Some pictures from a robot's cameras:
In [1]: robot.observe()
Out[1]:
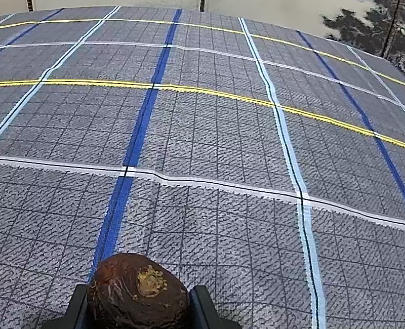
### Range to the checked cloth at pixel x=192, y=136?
21 centimeters.

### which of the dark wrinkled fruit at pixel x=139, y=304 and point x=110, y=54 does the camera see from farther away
Point x=110, y=54.

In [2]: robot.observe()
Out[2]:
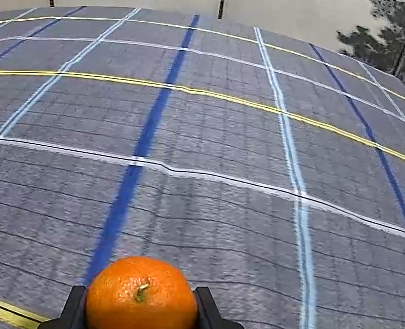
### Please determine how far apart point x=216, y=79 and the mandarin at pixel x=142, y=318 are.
25 centimeters.

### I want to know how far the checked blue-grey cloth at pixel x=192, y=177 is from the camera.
18 centimeters.

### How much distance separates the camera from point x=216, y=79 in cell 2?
30 centimeters.

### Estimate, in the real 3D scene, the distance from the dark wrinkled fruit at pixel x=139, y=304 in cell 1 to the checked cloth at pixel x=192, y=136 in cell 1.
13 centimeters.

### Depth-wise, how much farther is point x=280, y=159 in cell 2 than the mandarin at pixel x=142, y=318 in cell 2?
13 centimeters.

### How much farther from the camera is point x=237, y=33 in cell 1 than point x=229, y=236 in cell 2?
26 centimeters.

